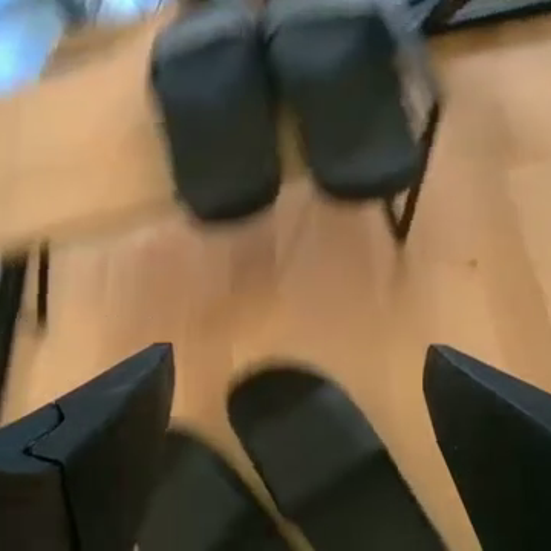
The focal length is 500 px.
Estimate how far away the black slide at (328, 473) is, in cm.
36.4
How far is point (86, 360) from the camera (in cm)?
50.3
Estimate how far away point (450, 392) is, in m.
0.09
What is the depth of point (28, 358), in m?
0.52
